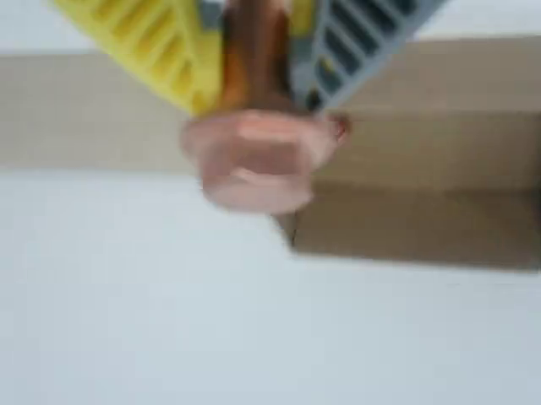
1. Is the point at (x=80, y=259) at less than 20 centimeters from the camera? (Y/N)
N
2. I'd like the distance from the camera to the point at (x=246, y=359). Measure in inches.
14.1 inches
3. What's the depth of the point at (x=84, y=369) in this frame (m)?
0.380 meters
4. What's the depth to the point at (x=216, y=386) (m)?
0.362 meters
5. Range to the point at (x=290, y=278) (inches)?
13.8 inches
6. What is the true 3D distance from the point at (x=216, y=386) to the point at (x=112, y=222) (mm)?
183 millimeters
